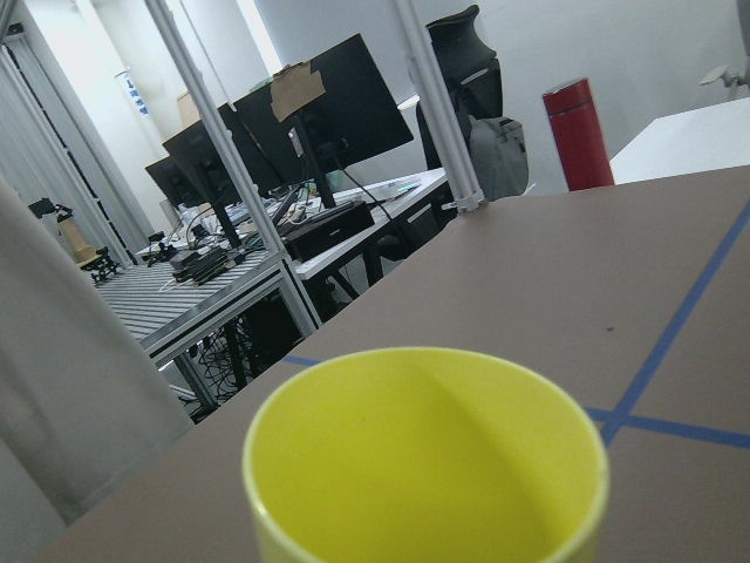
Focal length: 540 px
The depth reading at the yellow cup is 15.4 centimeters.
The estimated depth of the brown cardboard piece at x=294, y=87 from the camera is 137.0 centimeters.
